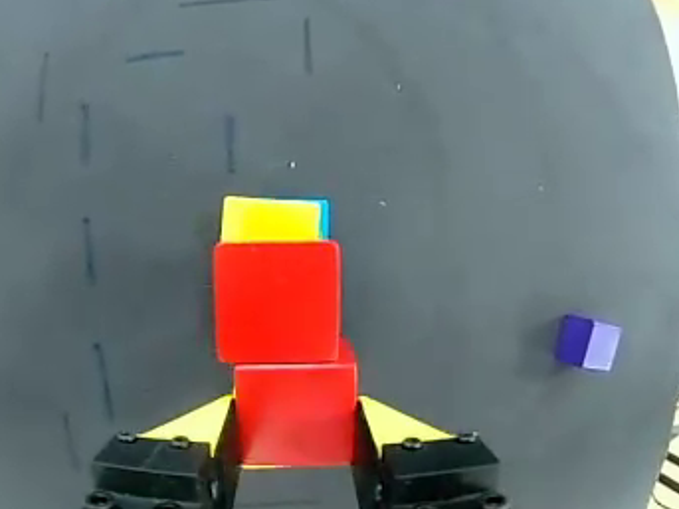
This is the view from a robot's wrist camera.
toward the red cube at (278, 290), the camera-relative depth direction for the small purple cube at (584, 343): closer
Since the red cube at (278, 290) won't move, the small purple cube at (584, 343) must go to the left in the image to meet it.
